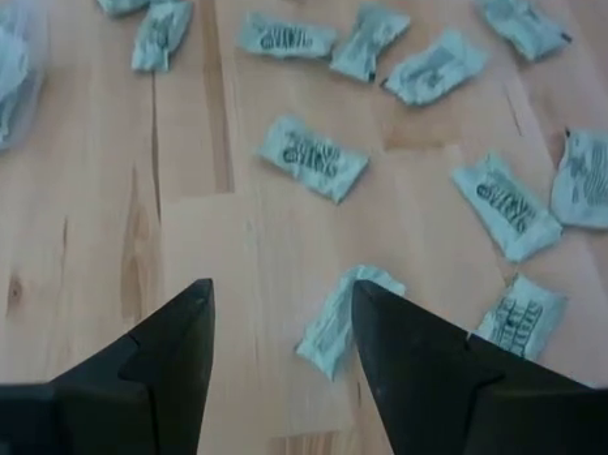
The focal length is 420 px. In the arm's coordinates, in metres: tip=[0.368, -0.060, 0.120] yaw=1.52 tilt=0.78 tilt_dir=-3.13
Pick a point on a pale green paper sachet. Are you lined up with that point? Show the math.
Pale green paper sachet: at (519, 220)
Spot straight below the gripper: (282, 354)
Offset right in the image ≈ 0.125 m
Offset up in the image ≈ 0.063 m
Image right, in the arm's axes = (cos(yaw), sin(yaw)) = (cos(1.52), sin(1.52)) = (0.051, 0.999)
Image up, in the arm's axes = (-sin(yaw), cos(yaw)) = (-0.999, 0.051)
Move = offset right × image right + offset up × image up = 0.125 × (0.051, 0.999) + 0.063 × (-0.999, 0.051) = (-0.057, 0.128) m
New position = tip + move = (0.368, -0.060) + (-0.057, 0.128) = (0.311, 0.068) m
Length of the move = √((-0.057)² + 0.128²) = 0.140 m
Lined up (within 0.02 m)? 0.140 ≥ 0.02, so no
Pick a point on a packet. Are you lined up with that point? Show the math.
Packet: at (325, 166)
Spot straight below the gripper: (282, 354)
Offset right in the image ≈ 0.028 m
Offset up in the image ≈ 0.101 m
Image right, in the arm's axes = (cos(yaw), sin(yaw)) = (cos(1.52), sin(1.52)) = (0.051, 0.999)
Image up, in the arm's axes = (-sin(yaw), cos(yaw)) = (-0.999, 0.051)
Move = offset right × image right + offset up × image up = 0.028 × (0.051, 0.999) + 0.101 × (-0.999, 0.051) = (-0.099, 0.033) m
New position = tip + move = (0.368, -0.060) + (-0.099, 0.033) = (0.269, -0.027) m
Length of the move = √((-0.099)² + 0.033²) = 0.104 m
Lined up (within 0.02 m)? 0.104 ≥ 0.02, so no
